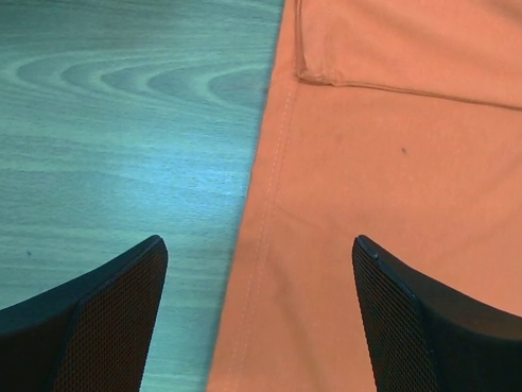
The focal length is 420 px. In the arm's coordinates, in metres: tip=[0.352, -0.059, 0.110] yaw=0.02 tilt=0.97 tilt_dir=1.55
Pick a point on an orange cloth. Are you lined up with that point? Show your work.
Orange cloth: at (437, 120)
Spot straight below the gripper: (254, 235)
Gap right in the image ≈ 0.113 m
Gap up in the image ≈ 0.070 m
Image right, in the arm's axes = (cos(yaw), sin(yaw)) = (cos(0.02), sin(0.02)) = (1.000, 0.020)
Image up, in the arm's axes = (-sin(yaw), cos(yaw)) = (-0.020, 1.000)
Move = gap right · image right + gap up · image up = 0.113 · (1.000, 0.020) + 0.070 · (-0.020, 1.000) = (0.112, 0.072) m
New position = tip + move = (0.352, -0.059) + (0.112, 0.072) = (0.464, 0.013) m
Distance to move = √(0.112² + 0.072²) = 0.133 m
Lined up (within 0.02 m)? 0.133 ≥ 0.02, so no
